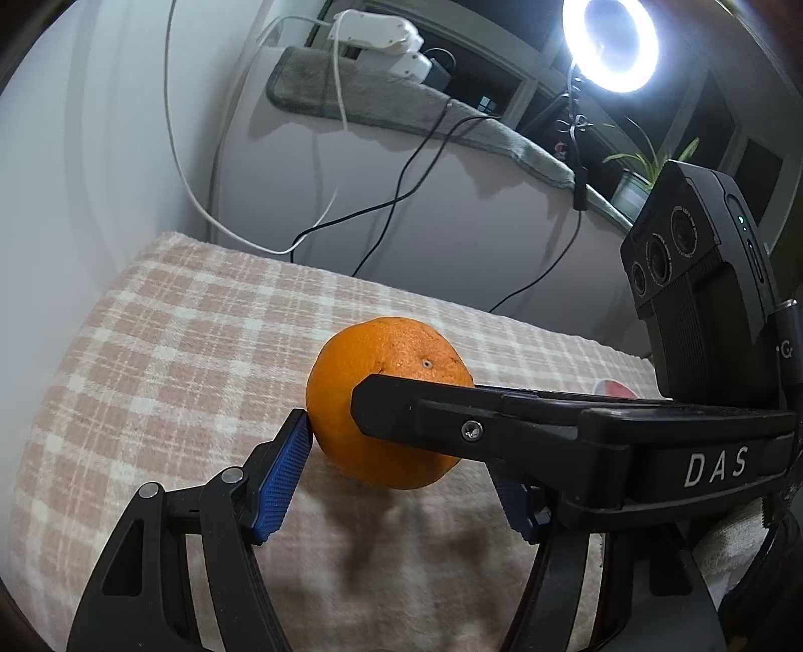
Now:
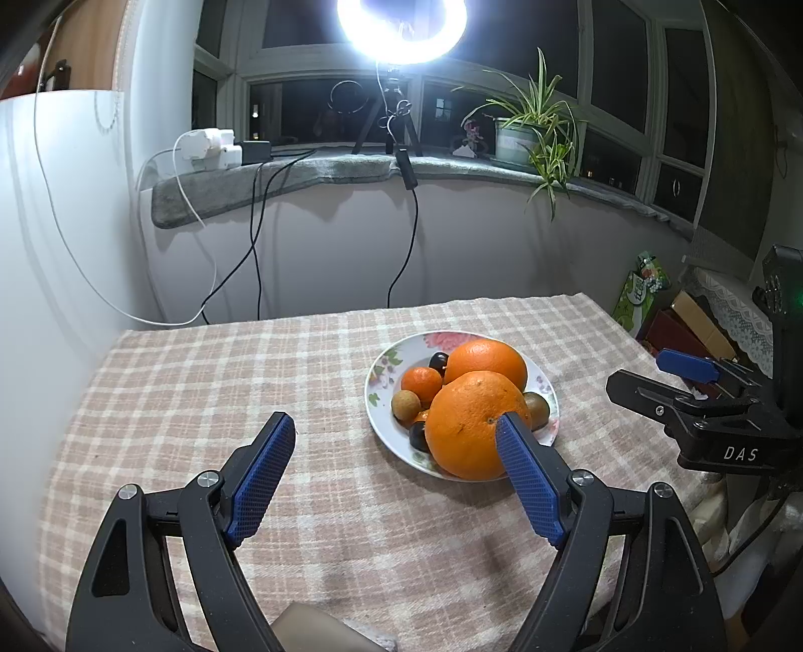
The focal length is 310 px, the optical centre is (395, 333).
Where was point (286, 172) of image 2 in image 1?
[475, 124]
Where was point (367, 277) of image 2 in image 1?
[484, 272]
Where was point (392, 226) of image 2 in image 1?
[534, 233]
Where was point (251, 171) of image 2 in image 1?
[436, 98]
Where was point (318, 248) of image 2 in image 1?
[457, 221]
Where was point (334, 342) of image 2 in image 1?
[511, 357]
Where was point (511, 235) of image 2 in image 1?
[608, 284]
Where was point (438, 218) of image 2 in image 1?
[571, 245]
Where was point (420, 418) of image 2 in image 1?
hidden
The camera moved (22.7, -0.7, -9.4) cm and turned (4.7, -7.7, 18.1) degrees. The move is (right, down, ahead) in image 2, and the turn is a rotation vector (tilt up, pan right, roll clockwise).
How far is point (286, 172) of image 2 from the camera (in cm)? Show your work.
Same point in image 1: (475, 124)
Lens distortion: too large to triangulate
Depth: about 41.5 cm
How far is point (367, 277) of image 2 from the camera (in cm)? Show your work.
Same point in image 1: (484, 272)
Lens distortion: small
Without the rotation = (484, 272) rotated by (-4.7, 7.7, -18.1) degrees = (508, 264)
Disparity in x = 508 - 367 = 141 px
Pixels from centre = 508 - 395 = 113 px
Depth = (focal length * move right - pixels from centre * move ahead) / disparity = (310 * 22.7 - 113 * (-9.4)) / 141 = (7037 - (-1062.2)) / 141 = 8099.2 / 141 = 57.4 cm
